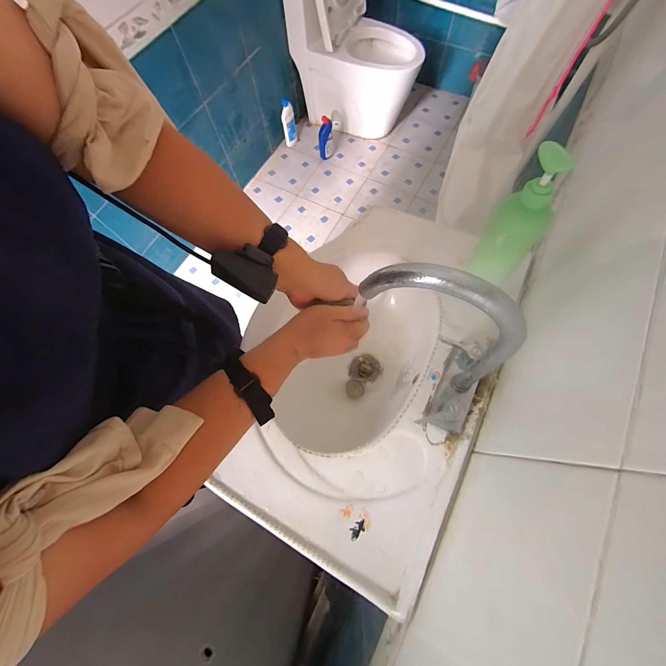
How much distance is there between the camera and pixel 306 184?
1.77 m

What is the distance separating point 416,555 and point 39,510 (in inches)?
16.56

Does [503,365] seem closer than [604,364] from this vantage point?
No

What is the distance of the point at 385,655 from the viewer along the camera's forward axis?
39.7 centimetres

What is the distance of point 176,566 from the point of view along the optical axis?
615mm

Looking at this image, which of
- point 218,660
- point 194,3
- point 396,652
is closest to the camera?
point 396,652

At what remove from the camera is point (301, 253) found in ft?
1.16

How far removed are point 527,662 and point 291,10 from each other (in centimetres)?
229.8

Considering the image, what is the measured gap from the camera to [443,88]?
82.12 inches

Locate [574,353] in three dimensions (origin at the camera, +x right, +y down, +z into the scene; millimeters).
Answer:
(358, 30, 429)

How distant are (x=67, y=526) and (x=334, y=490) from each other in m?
0.33

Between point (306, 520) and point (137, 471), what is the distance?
0.926ft

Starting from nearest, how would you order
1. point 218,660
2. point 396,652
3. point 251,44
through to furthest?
point 396,652, point 218,660, point 251,44

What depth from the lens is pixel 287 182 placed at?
1753 mm

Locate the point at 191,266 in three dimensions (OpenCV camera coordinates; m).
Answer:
(-0.767, -0.362, 1.562)

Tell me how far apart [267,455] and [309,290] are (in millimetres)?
282

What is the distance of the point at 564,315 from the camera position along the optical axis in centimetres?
46.2

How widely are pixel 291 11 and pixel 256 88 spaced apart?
362 millimetres

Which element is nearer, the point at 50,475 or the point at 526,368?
the point at 50,475

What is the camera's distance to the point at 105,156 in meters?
0.23

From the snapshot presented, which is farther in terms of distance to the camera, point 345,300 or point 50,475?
point 345,300

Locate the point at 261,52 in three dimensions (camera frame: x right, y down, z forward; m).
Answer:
(-0.350, -1.380, 1.419)

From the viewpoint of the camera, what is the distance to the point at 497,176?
828mm
